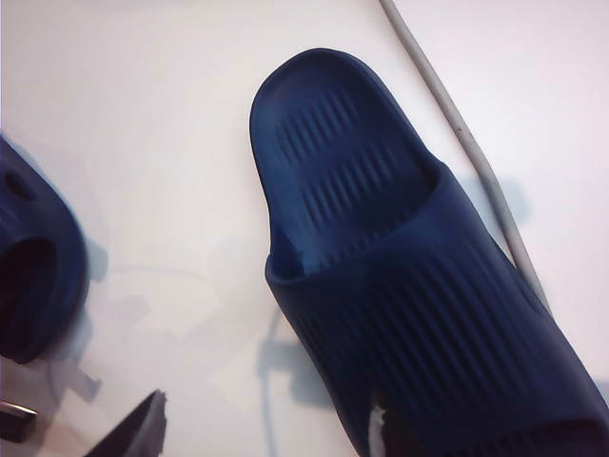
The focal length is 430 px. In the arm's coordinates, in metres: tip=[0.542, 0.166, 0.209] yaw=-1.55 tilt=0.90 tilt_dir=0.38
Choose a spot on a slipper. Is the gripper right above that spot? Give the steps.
Slipper: pixel (420, 326)
Going straight down, the gripper lands at: (383, 376)
Offset right in the image: about 0.017 m
Offset up in the image: about 0.020 m
Image right, in the arm's axes = (cos(yaw), sin(yaw)) = (cos(-1.55), sin(-1.55)) = (0.021, -1.000)
Image up, in the arm's axes = (-sin(yaw), cos(yaw)) = (1.000, 0.021)
Move = offset right * image right + offset up * image up = 0.017 * (0.021, -1.000) + 0.020 * (1.000, 0.021) = (0.020, -0.017) m
Target = tip + move = (0.542, 0.166) + (0.020, -0.017) = (0.562, 0.149) m
Length of the move = sqrt(0.020^2 + (-0.017)^2) = 0.026 m
Lined up (within 0.02 m)? 0.026 >= 0.02, so no
